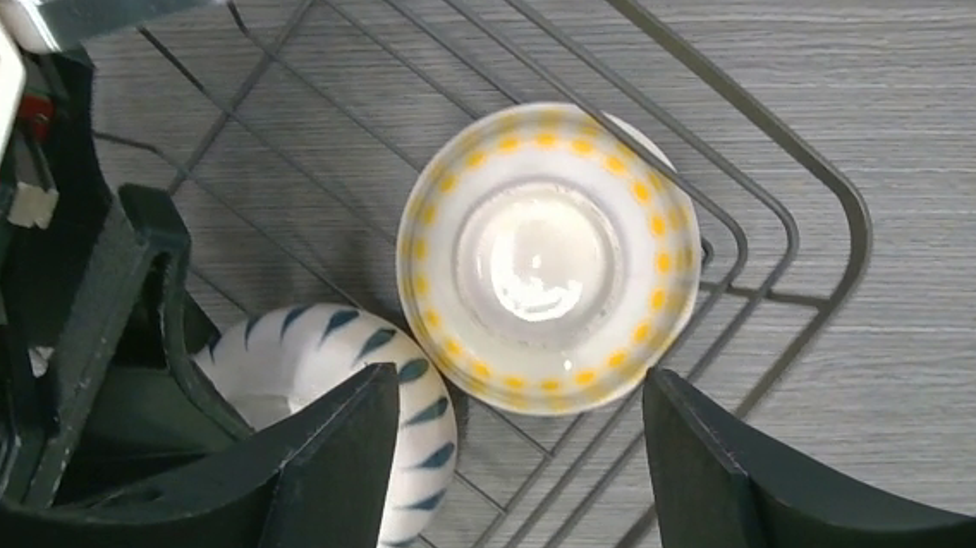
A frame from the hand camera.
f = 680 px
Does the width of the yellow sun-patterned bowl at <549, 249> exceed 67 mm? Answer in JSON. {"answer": true}
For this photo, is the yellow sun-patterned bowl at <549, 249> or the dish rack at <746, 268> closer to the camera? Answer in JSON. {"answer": "yellow sun-patterned bowl"}
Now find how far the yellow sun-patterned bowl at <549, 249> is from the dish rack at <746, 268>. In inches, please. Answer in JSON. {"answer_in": 4.5}
